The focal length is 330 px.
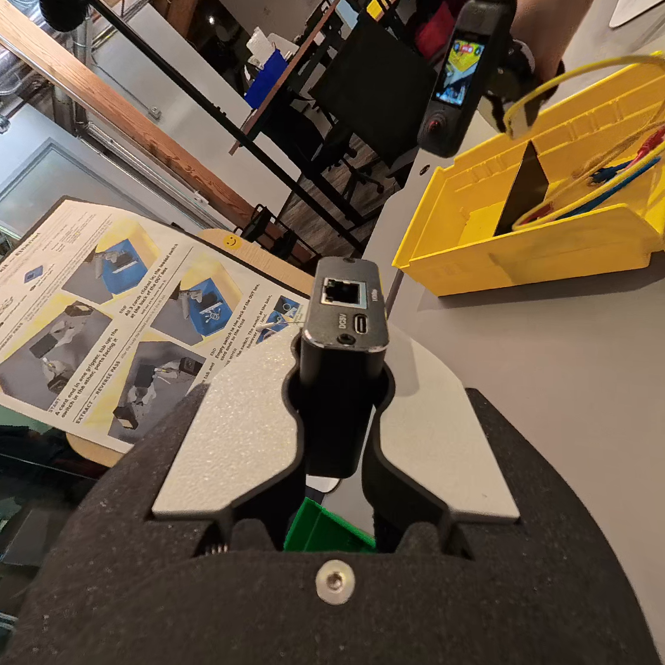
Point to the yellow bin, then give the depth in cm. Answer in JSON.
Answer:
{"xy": [502, 261], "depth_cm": 40.9}

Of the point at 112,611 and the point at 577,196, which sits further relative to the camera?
the point at 577,196

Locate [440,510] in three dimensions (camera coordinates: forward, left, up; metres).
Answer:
(0.061, -0.021, -0.034)

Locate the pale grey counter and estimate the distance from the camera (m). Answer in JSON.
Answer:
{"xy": [545, 403], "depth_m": 0.337}

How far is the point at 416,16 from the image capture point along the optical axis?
3.838 meters

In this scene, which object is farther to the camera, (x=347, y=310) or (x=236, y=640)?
(x=347, y=310)

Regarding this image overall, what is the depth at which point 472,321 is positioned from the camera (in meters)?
0.470

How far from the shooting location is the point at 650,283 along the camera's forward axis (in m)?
0.328

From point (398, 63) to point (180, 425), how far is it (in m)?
1.753

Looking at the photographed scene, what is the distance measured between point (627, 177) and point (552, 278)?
0.383ft

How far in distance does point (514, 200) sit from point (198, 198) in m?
3.008

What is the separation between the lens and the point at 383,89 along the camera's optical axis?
1.380 meters

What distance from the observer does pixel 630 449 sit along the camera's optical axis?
0.876 feet

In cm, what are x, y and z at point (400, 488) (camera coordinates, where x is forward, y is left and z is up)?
(6.6, -1.4, -3.2)

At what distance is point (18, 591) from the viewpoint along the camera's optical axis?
349.8cm

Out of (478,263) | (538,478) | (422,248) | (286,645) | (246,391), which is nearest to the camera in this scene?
(286,645)

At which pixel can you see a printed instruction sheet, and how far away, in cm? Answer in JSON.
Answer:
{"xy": [85, 317], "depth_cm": 41.7}

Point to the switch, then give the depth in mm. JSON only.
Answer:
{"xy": [340, 338], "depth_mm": 84}

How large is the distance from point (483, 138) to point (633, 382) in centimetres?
69.5

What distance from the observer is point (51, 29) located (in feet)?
8.763

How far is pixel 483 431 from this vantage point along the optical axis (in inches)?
3.09
